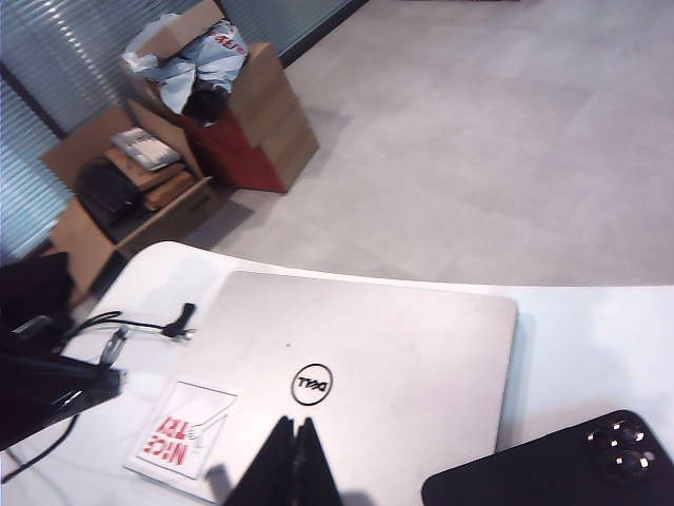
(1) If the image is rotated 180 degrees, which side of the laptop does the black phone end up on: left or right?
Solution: left
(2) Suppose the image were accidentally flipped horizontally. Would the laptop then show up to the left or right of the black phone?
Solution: right
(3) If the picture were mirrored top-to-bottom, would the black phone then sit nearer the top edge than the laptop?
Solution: yes
